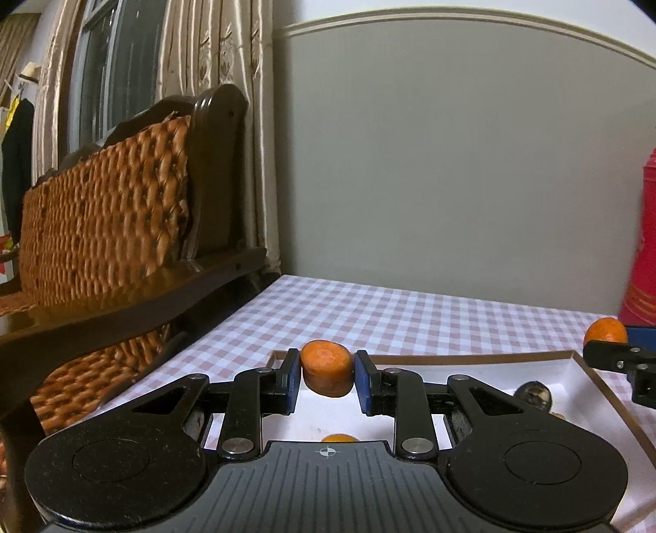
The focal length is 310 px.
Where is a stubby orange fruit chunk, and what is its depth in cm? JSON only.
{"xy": [327, 372], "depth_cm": 13.5}
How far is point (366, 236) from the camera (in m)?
0.591
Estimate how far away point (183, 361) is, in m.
0.336
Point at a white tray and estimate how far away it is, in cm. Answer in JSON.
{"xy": [492, 371], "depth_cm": 26.2}
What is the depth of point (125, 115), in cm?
95.3
